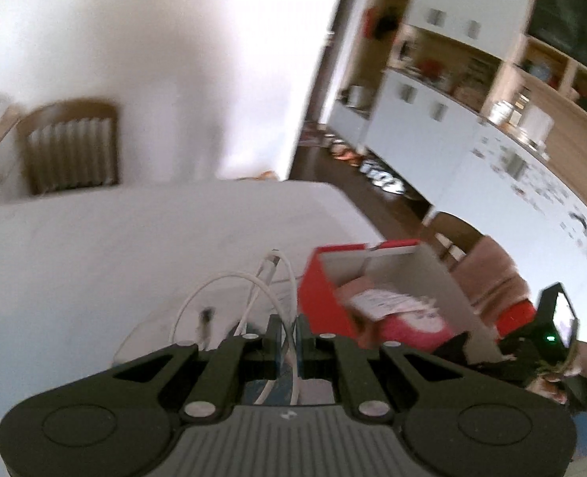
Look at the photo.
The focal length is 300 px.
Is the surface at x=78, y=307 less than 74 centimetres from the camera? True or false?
True
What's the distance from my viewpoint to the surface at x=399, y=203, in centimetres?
237 centimetres
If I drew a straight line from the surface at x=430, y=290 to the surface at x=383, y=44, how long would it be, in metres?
2.90 metres
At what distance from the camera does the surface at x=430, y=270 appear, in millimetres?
449 millimetres
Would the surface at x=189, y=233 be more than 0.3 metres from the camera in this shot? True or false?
True
